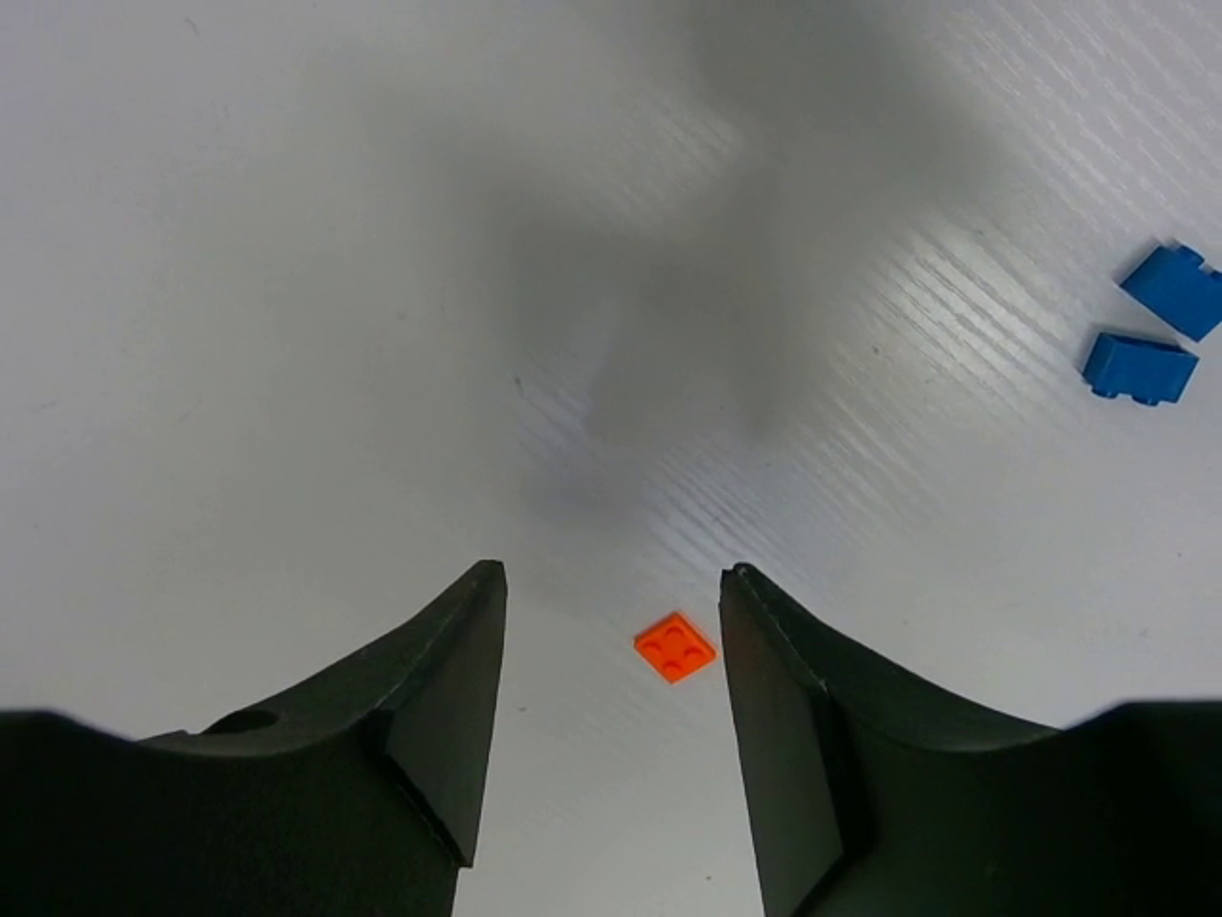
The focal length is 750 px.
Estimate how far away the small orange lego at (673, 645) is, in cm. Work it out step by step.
Real size ≈ 1.6 cm
Endpoints: (655, 625), (694, 669)
Size in pixels = √((694 - 655)² + (669 - 625)²) = 59 px
Depth = focal length · real size / size in pixels = 750 · 1.6 / 59 = 20.3 cm
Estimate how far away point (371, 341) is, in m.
0.179
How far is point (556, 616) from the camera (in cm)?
20.6
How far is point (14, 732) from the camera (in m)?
0.033
